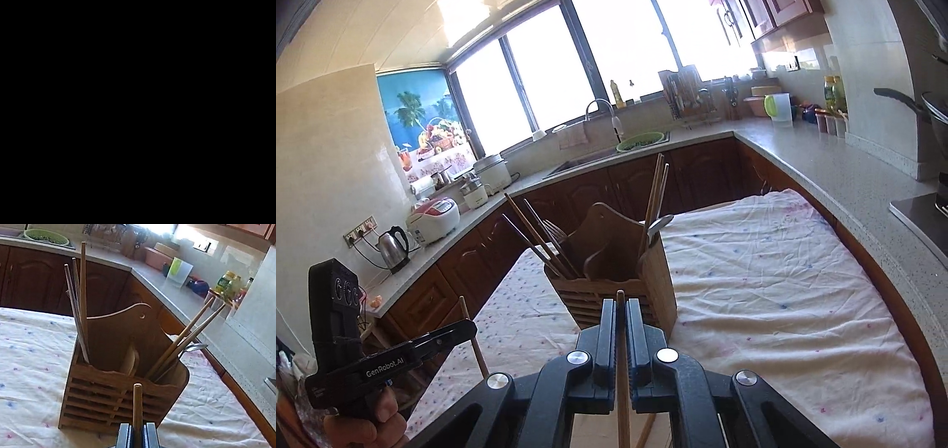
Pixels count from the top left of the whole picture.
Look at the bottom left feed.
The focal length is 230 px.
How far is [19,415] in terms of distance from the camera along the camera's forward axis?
0.938 ft

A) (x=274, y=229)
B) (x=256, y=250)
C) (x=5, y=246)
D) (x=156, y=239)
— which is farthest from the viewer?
(x=156, y=239)

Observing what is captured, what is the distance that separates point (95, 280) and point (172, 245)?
0.960 m

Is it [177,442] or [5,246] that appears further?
[5,246]

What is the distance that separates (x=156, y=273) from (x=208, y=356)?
91.0cm

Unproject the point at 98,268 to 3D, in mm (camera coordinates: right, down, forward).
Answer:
(-226, -397, 1310)

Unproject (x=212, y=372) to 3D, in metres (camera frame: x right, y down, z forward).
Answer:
(0.218, 0.102, 0.659)

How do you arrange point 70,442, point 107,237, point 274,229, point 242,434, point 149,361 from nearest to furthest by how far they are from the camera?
point 70,442
point 149,361
point 242,434
point 274,229
point 107,237

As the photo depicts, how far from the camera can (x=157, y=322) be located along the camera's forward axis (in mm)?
319

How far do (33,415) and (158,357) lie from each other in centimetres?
20.0

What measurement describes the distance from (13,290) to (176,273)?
94.5 cm

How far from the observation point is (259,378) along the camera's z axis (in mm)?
634

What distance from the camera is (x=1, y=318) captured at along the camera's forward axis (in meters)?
0.472

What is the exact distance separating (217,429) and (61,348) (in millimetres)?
361

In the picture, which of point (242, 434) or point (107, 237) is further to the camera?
point (107, 237)

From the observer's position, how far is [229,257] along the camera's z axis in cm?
142.8

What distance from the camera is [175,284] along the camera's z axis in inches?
55.88

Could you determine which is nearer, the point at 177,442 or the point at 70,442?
the point at 70,442

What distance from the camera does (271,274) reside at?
89.6 centimetres

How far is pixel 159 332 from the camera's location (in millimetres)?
324

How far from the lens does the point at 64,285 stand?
1298mm

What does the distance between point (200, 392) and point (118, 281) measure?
1014 mm

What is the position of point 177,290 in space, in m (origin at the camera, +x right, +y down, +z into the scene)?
(0.218, -0.259, 1.290)
